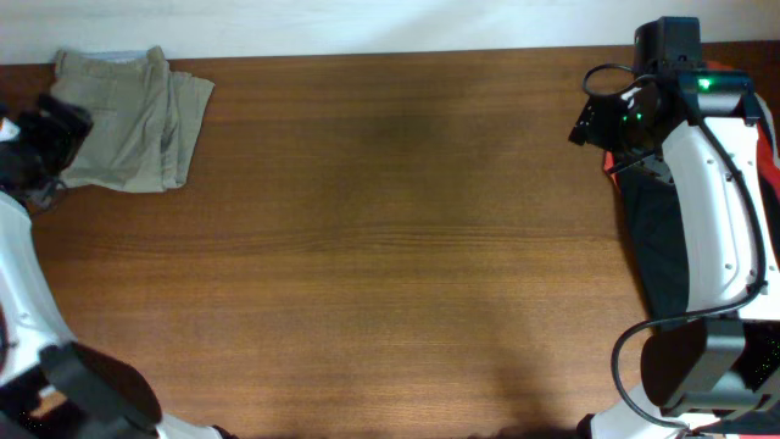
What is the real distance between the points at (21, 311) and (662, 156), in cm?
68.6
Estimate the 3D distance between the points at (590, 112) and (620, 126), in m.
0.061
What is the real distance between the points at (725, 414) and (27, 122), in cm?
79.9
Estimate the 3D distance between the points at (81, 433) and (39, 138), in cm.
38.1
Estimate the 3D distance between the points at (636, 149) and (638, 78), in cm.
8.6
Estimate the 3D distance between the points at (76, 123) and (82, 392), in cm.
38.2
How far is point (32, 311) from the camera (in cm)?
44.1
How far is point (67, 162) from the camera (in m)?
0.686
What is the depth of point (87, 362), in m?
0.424
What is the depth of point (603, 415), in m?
0.667
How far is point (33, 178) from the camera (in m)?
0.633
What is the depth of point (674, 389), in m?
0.468
